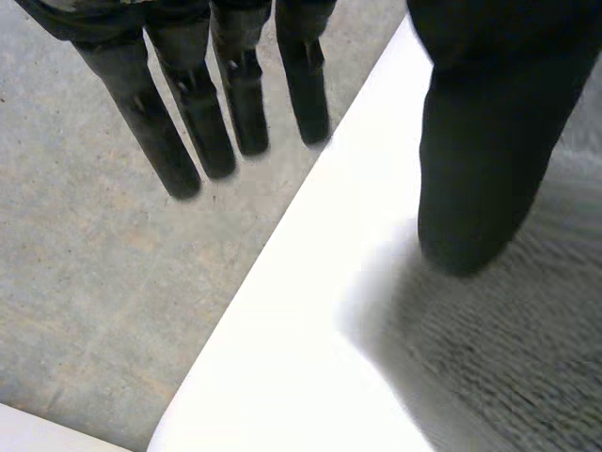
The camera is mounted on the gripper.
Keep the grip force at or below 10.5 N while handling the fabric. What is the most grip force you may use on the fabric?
10.5 N

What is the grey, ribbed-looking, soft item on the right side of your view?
It looks like a grey towel or similar piece of textured fabric.

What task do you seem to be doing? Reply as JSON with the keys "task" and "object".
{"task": "reaching for or handling a piece of fabric", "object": "grey textured cloth"}

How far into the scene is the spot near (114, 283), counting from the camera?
That's 19.4 inches.

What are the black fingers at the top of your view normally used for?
Grasping and handling objects

